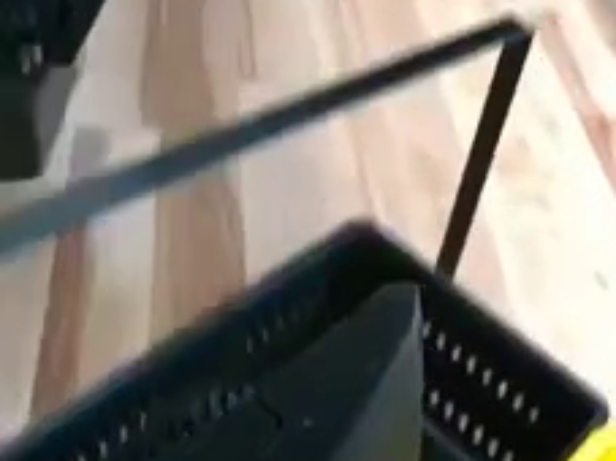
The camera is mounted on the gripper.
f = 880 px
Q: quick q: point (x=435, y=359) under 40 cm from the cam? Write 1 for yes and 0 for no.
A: 1
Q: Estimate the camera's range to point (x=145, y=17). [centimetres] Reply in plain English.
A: The z-distance from the camera to point (x=145, y=17) is 60.1 cm.
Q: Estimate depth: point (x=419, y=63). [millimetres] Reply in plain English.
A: Seen from the camera, point (x=419, y=63) lies at a depth of 282 mm.
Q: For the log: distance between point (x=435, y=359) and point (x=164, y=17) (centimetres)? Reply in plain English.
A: Point (x=435, y=359) and point (x=164, y=17) are 36.9 cm apart.
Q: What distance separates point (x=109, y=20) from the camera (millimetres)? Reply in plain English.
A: Point (x=109, y=20) is at a depth of 594 mm.
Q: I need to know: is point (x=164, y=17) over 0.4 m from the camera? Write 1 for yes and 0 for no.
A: 1
